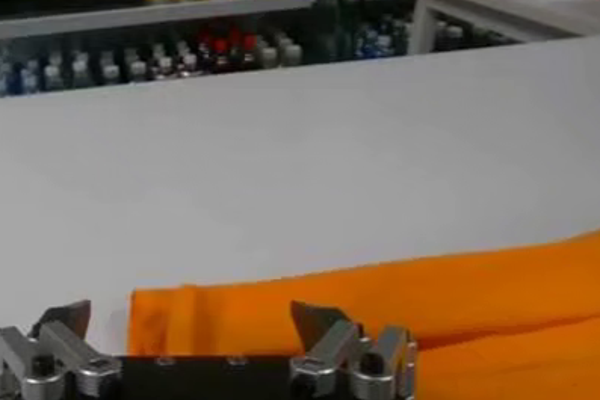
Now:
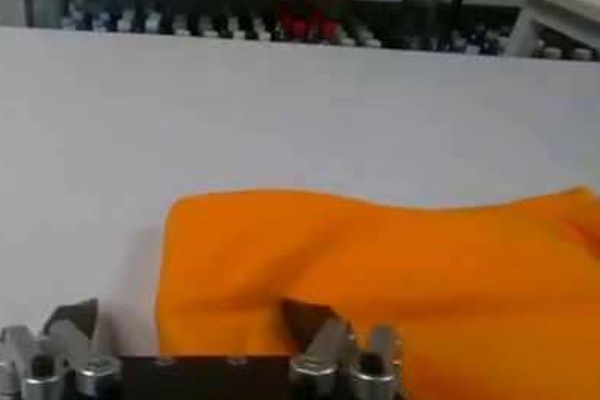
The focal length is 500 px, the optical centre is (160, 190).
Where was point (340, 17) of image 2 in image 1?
[258, 28]
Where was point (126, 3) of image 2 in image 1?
[52, 48]
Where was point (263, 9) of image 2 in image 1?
[185, 33]
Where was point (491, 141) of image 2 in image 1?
[394, 145]
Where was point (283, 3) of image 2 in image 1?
[202, 24]
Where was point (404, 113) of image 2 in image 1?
[313, 132]
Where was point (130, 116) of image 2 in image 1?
[57, 182]
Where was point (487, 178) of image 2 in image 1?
[392, 185]
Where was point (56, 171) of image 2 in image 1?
out of view
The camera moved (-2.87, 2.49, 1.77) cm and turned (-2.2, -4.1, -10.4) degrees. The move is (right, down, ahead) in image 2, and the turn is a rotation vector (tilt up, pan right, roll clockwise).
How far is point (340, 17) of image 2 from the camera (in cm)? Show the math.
Same point in image 1: (258, 28)
Lens distortion: small
Without the rotation = (258, 28) rotated by (2.2, 4.1, 10.4) degrees = (328, 28)
Disparity in x = 328 - 340 = -12 px
Pixels from centre = 328 - 160 = 168 px
Depth = (focal length * move right - pixels from centre * move ahead) / disparity = (500 * (-2.87) - 168 * 1.77) / (-12) = (-1435 - 297.36) / (-12) = -1732.36 / (-12) = 144.4 cm
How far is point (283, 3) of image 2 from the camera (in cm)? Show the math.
Same point in image 1: (202, 24)
Lens distortion: small
Without the rotation = (202, 24) rotated by (2.2, 4.1, 10.4) degrees = (271, 14)
Disparity in x = 271 - 283 = -12 px
Pixels from centre = 271 - 160 = 111 px
Depth = (focal length * move right - pixels from centre * move ahead) / disparity = (500 * (-2.87) - 111 * 1.77) / (-12) = (-1435 - 196.47) / (-12) = -1631.47 / (-12) = 136.0 cm
